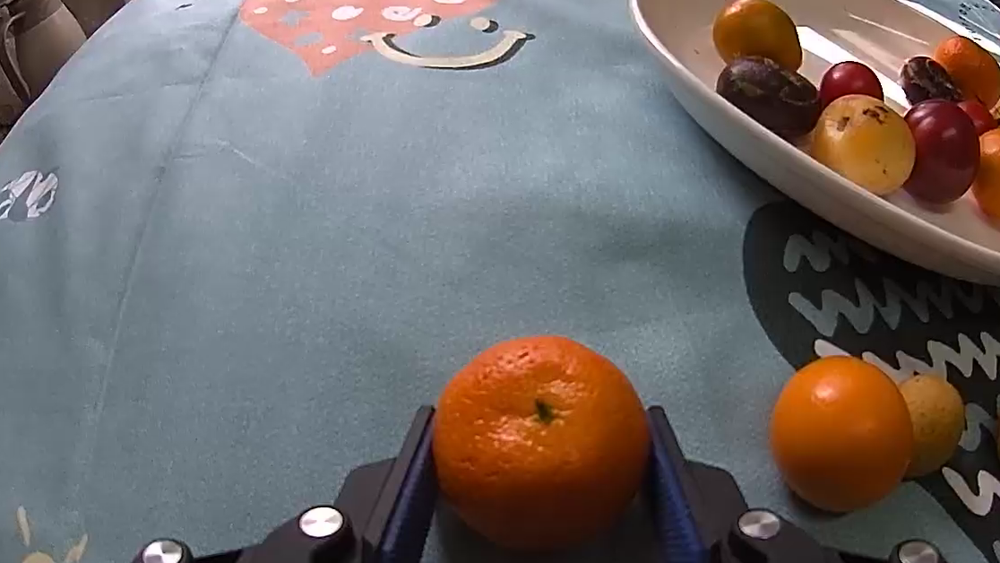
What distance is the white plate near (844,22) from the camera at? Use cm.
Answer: It's roughly 28.4 centimetres from the lens.
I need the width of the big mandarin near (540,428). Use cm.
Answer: 4.1 centimetres
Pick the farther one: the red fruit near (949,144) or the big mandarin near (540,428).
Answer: The red fruit, it's more distant.
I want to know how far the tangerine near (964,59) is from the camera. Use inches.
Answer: 8.5 inches or so.
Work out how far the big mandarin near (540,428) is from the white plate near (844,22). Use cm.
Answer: Looks like 33.0 centimetres.
